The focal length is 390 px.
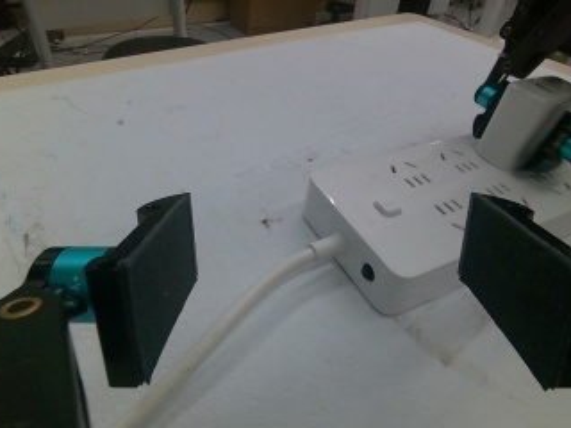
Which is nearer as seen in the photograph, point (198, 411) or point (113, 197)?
point (198, 411)

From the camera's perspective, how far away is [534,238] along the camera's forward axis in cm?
7.8

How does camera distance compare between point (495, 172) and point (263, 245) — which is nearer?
point (263, 245)

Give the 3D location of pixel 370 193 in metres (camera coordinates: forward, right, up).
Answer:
(0.212, 0.047, 0.011)

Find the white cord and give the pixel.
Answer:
[247,302]

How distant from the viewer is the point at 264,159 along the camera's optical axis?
281 mm

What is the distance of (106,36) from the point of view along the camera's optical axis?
7.362 feet

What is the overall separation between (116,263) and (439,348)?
0.514 ft

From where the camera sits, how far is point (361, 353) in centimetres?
17.2

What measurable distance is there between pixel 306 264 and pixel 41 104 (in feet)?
0.860

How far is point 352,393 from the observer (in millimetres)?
158

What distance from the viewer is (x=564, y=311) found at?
0.230 feet

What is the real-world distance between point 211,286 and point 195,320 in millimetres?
20

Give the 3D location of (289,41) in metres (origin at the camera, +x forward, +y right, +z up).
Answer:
(0.482, 0.006, 0.215)

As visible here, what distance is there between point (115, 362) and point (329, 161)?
23.1cm

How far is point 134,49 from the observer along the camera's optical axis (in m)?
0.991

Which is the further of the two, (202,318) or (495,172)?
(495,172)

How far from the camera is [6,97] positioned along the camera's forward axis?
1.040 ft
